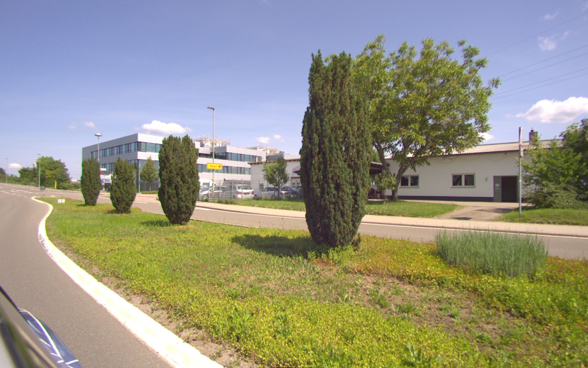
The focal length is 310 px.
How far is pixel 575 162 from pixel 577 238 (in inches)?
288

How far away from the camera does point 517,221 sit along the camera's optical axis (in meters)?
11.6

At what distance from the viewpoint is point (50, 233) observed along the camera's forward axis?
33.4 feet

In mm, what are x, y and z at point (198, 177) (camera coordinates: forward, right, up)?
(11145, -3303, 211)

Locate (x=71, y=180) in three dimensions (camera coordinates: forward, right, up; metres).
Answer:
(70.14, -50.01, 0.65)

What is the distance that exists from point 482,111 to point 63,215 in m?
25.8

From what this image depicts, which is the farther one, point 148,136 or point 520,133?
point 148,136

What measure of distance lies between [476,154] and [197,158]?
24670 millimetres

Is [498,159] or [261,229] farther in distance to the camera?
[498,159]

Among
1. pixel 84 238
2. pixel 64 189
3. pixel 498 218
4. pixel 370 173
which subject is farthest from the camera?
pixel 64 189

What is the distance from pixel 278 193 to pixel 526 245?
75.3 ft

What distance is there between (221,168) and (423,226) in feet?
65.5

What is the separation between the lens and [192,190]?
10747mm

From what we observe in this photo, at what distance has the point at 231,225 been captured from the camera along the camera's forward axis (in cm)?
1149

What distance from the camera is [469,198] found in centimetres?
2699

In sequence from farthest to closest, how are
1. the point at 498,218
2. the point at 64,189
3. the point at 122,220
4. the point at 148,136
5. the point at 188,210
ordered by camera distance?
the point at 148,136
the point at 64,189
the point at 122,220
the point at 498,218
the point at 188,210

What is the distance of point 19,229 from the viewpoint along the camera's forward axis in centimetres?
1195

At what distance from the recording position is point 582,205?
1314 centimetres

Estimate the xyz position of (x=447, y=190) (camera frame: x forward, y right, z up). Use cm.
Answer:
(2809, 1458, -67)

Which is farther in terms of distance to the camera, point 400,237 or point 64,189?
point 64,189

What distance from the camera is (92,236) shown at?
9150 millimetres

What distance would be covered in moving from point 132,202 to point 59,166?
82.3m

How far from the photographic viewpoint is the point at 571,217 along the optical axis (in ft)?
35.8
